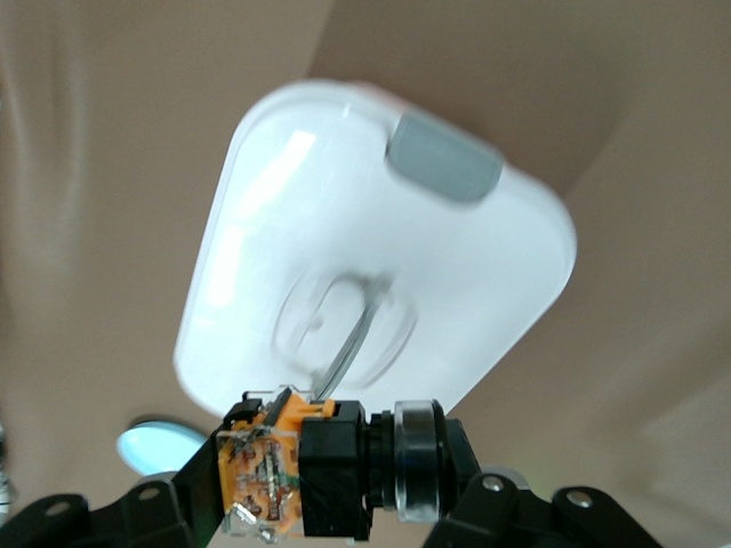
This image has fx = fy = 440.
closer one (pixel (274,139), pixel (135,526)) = pixel (135,526)
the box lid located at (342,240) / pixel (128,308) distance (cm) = 42.6
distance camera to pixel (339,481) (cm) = 12.1
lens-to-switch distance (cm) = 25.0
